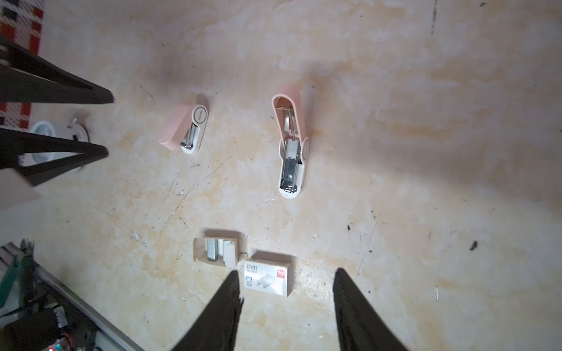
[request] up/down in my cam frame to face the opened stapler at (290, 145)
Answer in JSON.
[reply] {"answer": "up"}
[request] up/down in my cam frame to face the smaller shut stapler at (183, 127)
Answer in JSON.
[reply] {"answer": "up"}
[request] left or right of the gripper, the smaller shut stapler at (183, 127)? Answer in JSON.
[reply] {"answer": "left"}
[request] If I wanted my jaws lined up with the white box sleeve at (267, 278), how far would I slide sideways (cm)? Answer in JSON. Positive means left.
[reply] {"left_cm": 1.8}
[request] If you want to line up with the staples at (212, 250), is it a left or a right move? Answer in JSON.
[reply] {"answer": "left"}
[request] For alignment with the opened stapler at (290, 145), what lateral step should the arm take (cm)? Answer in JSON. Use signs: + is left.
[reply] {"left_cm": -0.9}
